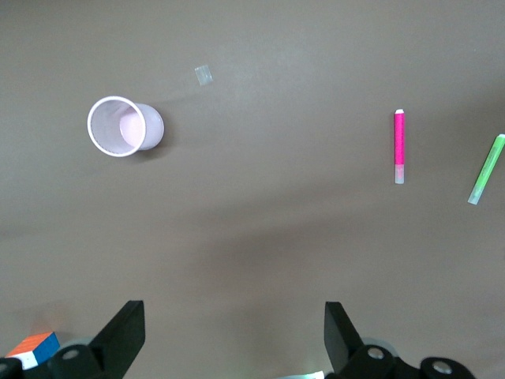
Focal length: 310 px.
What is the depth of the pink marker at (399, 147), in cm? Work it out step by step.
True span ≈ 13.3 cm
Opposite edges: (399, 109), (399, 183)
Span in the image = 183 − 109 = 74 px
Distance from the camera = focal length × true span / span in the image = 310 × 13.3 / 74 = 55.7 cm
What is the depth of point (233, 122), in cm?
54.8
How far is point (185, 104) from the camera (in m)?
0.544
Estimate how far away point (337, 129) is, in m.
0.546
